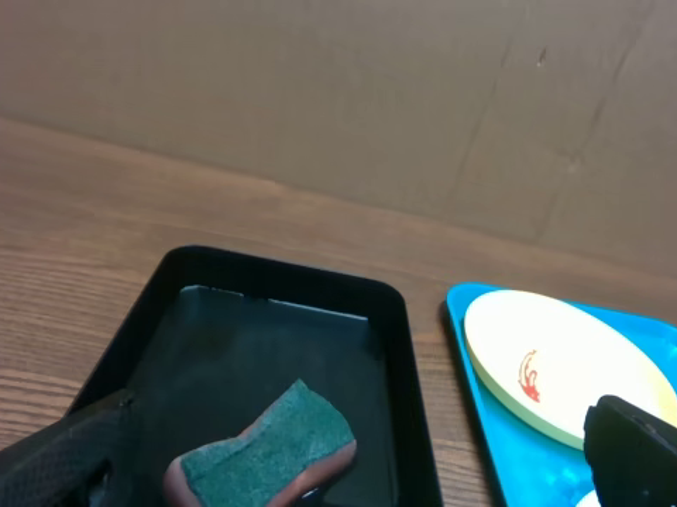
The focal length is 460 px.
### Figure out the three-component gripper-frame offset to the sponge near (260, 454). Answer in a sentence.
Measured from the fingertips in the gripper frame, the sponge near (260, 454) lies 55 millimeters left, 124 millimeters down and 95 millimeters forward.

